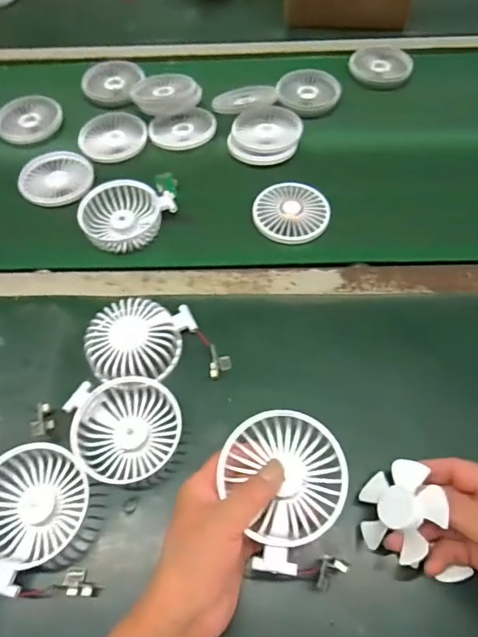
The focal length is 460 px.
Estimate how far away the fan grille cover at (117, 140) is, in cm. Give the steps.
Opposite edges: (77, 138), (148, 138)
Actual span: about 9.3 cm
Span in pixels = 148 - 77 = 71 px
Depth = focal length * actual span / span in pixels = 460 * 9.3 / 71 = 60.3 cm
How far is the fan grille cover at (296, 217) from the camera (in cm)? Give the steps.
Opposite edges: (251, 213), (331, 213)
Actual span: about 9.3 cm
Span in pixels = 331 - 251 = 80 px
Depth = focal length * actual span / span in pixels = 460 * 9.3 / 80 = 53.5 cm
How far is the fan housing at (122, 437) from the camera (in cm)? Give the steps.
Opposite edges: (62, 409), (180, 409)
Actual span: about 10.3 cm
Span in pixels = 180 - 62 = 118 px
Depth = focal length * actual span / span in pixels = 460 * 10.3 / 118 = 40.2 cm
